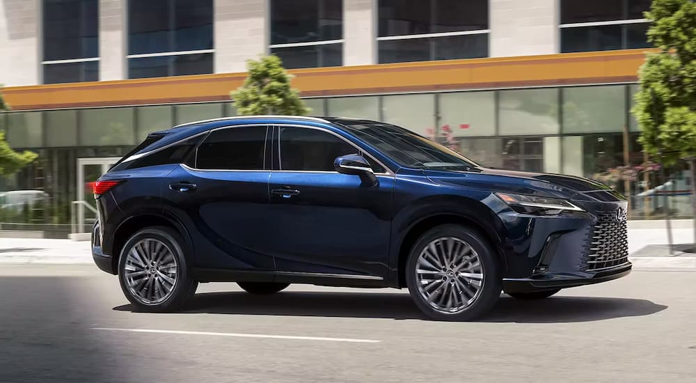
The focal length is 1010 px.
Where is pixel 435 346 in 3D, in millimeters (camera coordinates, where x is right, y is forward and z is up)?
(633, 7309, -1122)

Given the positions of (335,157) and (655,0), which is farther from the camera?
(655,0)

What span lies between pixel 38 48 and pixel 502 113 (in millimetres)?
15846

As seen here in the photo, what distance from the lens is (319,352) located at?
284 inches

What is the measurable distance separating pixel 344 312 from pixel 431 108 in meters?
18.5

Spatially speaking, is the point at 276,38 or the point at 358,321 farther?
the point at 276,38

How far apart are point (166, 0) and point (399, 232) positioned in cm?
2455

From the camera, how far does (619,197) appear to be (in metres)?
8.87

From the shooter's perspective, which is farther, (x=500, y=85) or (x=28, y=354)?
(x=500, y=85)

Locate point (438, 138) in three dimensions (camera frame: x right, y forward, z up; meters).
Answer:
(2.40, 26.91, 1.40)

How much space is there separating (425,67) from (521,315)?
19209 mm

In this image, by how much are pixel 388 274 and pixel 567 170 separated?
61.9 ft

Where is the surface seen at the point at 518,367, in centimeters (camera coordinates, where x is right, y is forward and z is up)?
(110, 649, -113)

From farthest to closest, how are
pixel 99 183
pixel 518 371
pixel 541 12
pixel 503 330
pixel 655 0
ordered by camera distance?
pixel 541 12
pixel 655 0
pixel 99 183
pixel 503 330
pixel 518 371

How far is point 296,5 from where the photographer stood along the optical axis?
29.8 m

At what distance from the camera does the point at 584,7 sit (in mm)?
26422

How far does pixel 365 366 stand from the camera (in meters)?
6.64

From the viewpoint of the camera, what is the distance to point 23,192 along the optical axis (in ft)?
101

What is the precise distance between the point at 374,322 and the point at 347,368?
2.14 meters

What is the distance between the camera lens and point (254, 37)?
99.1 ft

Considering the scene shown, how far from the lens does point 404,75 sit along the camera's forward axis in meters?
27.8

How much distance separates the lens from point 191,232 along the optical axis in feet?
30.8

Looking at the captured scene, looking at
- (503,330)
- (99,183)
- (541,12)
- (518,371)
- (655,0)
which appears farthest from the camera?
(541,12)
